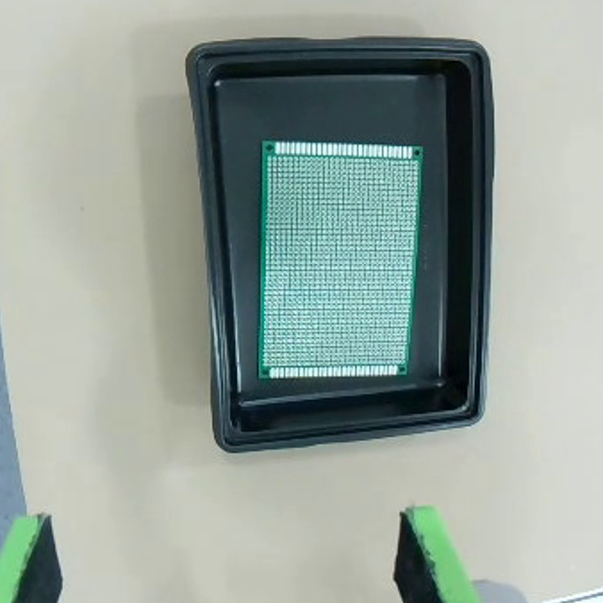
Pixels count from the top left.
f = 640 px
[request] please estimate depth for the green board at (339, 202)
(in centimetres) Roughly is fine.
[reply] 31 centimetres.
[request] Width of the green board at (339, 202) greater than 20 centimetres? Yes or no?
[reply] No.
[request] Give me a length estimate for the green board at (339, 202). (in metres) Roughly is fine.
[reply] 0.12 metres.
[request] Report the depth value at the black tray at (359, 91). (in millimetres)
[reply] 290 millimetres.
